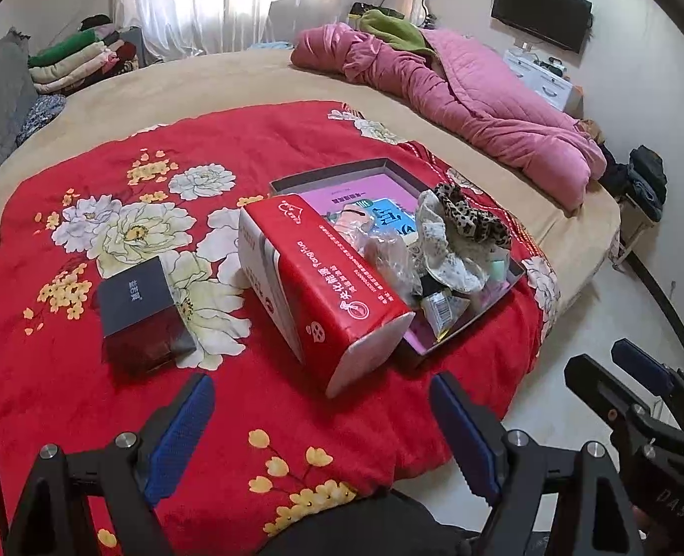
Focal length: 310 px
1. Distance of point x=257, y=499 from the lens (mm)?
about 182 mm
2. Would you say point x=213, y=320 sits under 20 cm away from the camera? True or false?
false
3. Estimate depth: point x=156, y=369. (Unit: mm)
about 250 mm
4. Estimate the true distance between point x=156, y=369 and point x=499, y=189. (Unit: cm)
about 69.1 cm
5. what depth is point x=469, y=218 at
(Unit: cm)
about 28.0 cm
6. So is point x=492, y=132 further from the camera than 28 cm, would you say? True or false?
true
